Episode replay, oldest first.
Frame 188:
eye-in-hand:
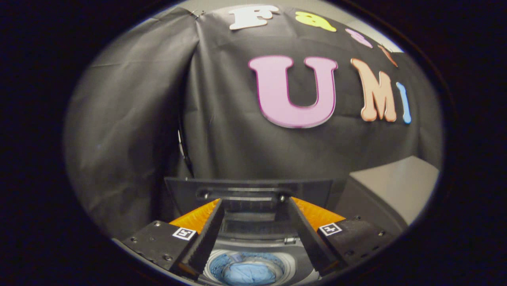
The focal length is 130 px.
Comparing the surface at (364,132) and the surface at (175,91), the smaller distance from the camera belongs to the surface at (175,91).
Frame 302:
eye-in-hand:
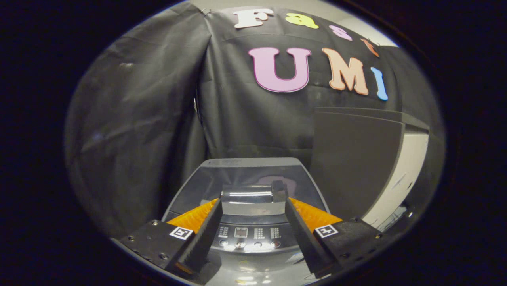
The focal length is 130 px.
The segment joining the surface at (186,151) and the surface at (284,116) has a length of 47.5 cm.
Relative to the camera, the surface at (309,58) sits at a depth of 45.5 cm.
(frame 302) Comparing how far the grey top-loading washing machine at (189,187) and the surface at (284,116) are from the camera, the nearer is the grey top-loading washing machine at (189,187).
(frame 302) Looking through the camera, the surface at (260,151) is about 66.9 cm away.
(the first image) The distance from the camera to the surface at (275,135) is 42.2 cm.
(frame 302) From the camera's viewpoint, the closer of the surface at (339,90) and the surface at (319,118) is the surface at (319,118).
